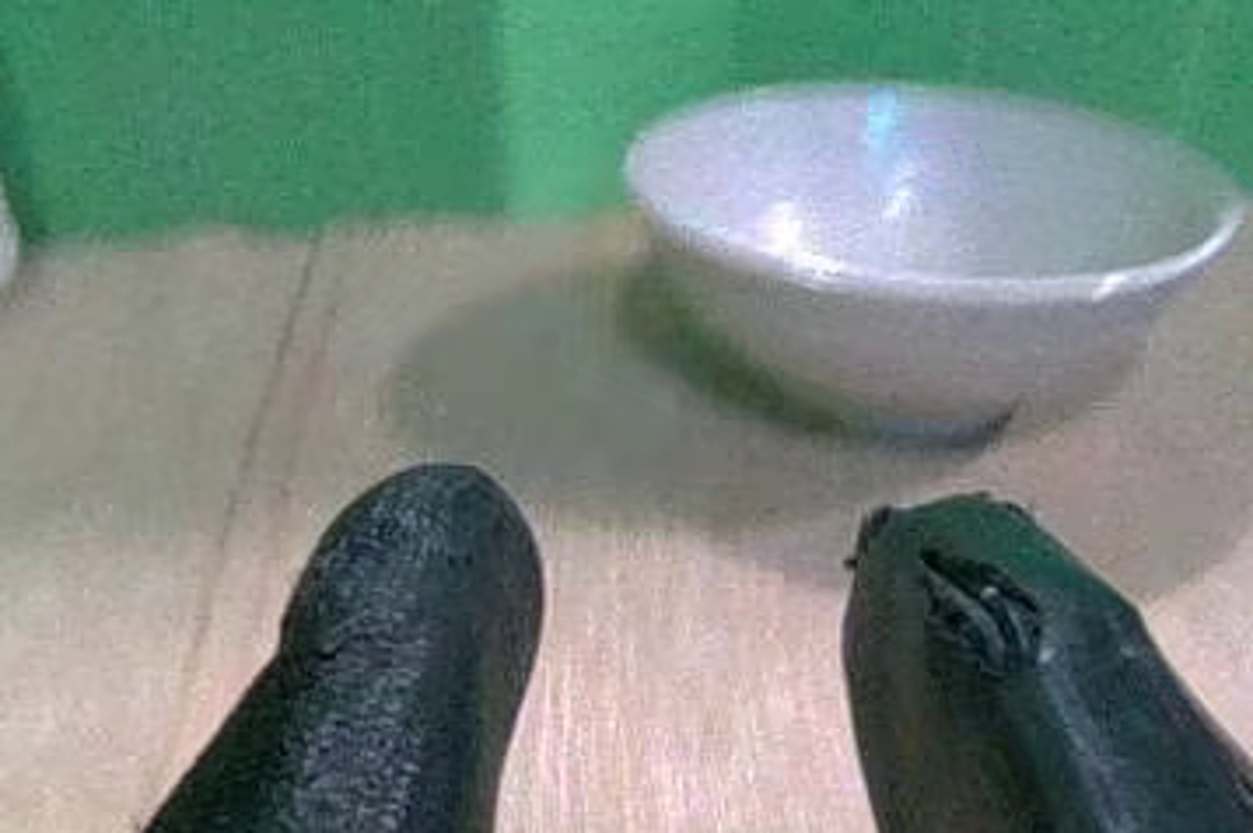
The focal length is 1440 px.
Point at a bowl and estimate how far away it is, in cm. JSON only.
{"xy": [929, 243], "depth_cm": 44.4}
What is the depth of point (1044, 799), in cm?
6.6
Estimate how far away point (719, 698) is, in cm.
30.7
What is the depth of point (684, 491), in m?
0.375
